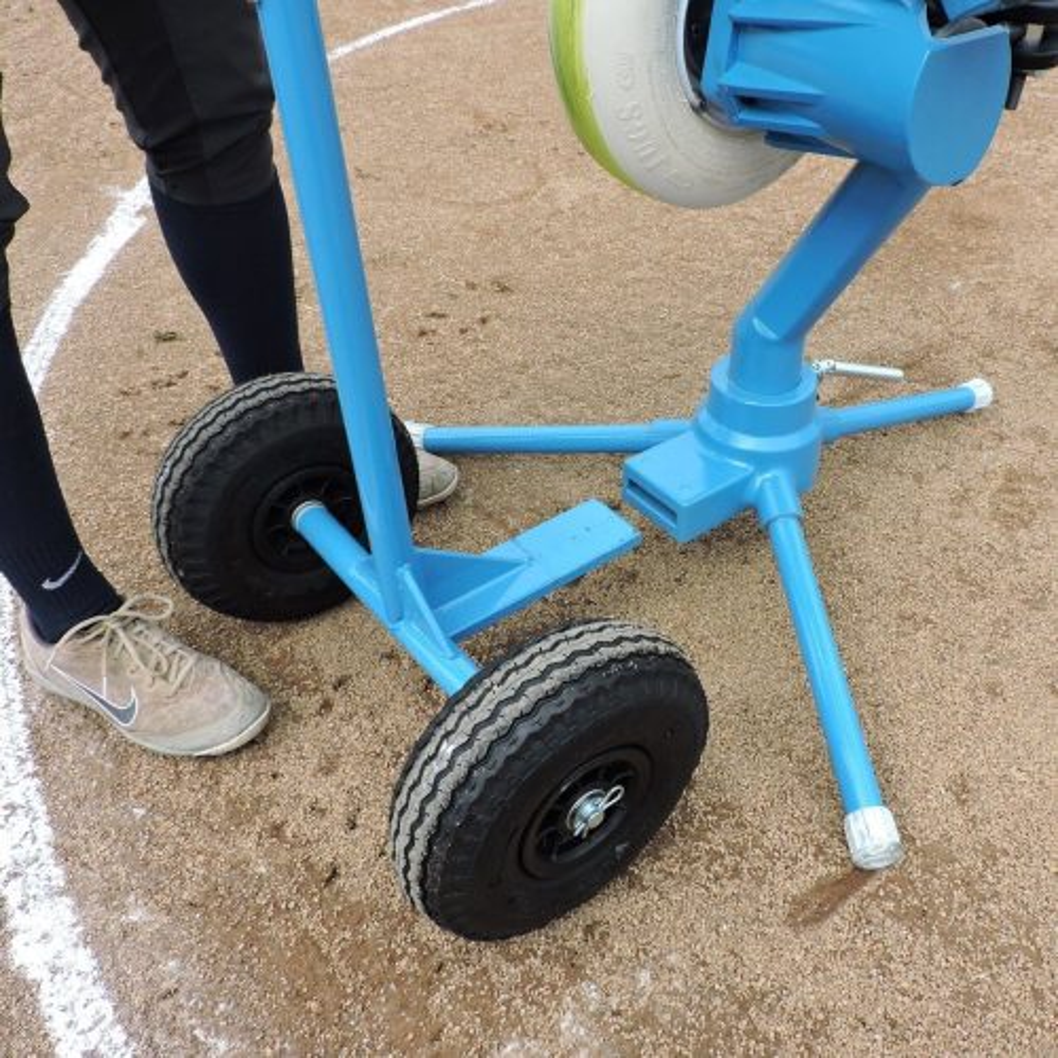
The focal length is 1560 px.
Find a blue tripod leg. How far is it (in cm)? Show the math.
Pixel: (830, 682)
Edge pixels: (771, 479), (881, 868)
Size in pixels = √((881 - 771)² + (868 - 479)²) = 404 px
Physical size ≈ 36.4 cm
Distance from the camera = focal length · physical size / size in pixels = 1560 · 36.4 / 404 = 140.6 cm
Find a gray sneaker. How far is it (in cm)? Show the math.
Pixel: (149, 682)
Edge pixels: (20, 627), (261, 728)
Size in pixels = √((261 - 20)² + (728 - 627)²) = 261 px
Physical size ≈ 24.3 cm
Distance from the camera = focal length · physical size / size in pixels = 1560 · 24.3 / 261 = 145.2 cm
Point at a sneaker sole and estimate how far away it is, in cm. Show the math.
Pixel: (142, 741)
Edge pixels: (26, 669), (242, 745)
Size in pixels = √((242 - 26)² + (745 - 669)²) = 229 px
Physical size ≈ 21.5 cm
Distance from the camera = focal length · physical size / size in pixels = 1560 · 21.5 / 229 = 146.5 cm
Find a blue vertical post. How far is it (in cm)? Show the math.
Pixel: (817, 276)
Edge pixels: (739, 386), (891, 172)
Size in pixels = √((891 - 739)² + (386 - 172)²) = 262 px
Physical size ≈ 24.0 cm
Distance from the camera = focal length · physical size / size in pixels = 1560 · 24.0 / 262 = 142.9 cm
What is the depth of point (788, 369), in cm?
149.7
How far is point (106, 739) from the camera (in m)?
1.479
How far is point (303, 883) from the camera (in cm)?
136.8
